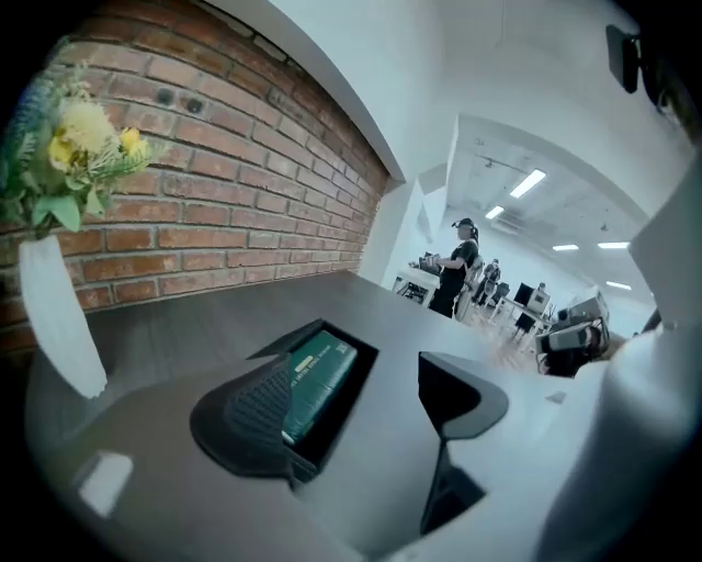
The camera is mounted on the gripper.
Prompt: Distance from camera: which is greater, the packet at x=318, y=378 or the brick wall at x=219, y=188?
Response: the brick wall

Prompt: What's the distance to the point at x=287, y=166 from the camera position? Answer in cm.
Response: 43.6 cm

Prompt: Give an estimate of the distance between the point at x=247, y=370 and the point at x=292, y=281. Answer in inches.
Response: 23.8 in

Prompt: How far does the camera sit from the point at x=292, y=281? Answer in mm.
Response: 630 mm

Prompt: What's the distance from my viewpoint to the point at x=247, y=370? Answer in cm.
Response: 5.7 cm

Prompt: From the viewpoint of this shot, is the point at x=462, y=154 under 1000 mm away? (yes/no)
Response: no

